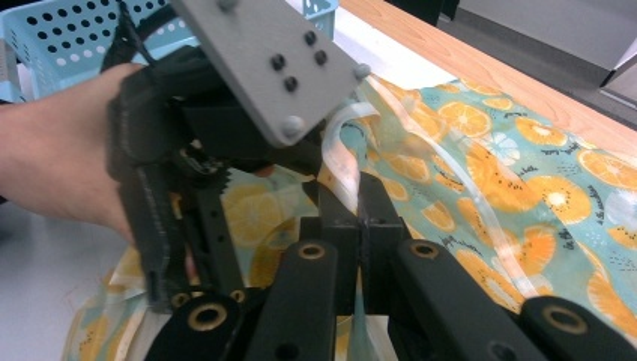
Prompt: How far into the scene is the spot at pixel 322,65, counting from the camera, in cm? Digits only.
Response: 11.1

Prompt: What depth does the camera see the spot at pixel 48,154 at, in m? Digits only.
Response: 0.151

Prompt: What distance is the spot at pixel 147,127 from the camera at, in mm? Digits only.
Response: 118

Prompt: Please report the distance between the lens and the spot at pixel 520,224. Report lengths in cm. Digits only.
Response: 23.2

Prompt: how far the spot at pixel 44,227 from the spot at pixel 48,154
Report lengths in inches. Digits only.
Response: 6.4

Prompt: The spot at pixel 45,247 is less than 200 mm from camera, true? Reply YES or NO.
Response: NO

